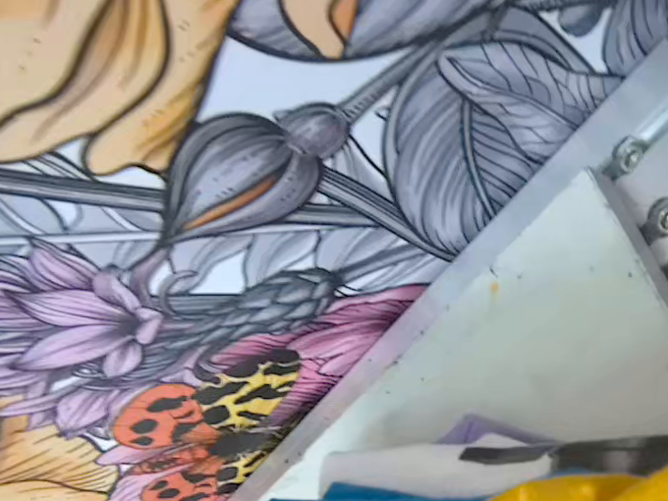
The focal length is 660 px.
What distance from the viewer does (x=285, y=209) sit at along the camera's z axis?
0.268 meters

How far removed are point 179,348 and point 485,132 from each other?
0.514 feet

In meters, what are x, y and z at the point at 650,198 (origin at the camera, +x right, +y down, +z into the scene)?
(0.115, -0.019, 0.226)

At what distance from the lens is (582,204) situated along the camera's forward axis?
231 millimetres

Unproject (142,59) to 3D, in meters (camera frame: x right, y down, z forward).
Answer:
(-0.047, -0.047, 0.215)

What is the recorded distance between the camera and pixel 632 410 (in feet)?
0.641

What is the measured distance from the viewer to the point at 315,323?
325mm

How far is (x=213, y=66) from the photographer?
22.1cm

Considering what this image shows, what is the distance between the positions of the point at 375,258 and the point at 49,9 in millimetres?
141

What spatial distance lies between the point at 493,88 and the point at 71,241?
0.490 ft

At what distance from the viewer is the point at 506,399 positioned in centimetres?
24.2

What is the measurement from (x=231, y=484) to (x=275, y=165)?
0.775 ft

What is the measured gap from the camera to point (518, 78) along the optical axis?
0.799 ft

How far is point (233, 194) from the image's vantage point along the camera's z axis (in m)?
0.258

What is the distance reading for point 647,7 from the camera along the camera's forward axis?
23.1 centimetres

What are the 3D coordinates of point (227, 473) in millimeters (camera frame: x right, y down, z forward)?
(-57, 123, 410)

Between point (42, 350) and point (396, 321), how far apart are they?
139mm

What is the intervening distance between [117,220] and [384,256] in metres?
0.100
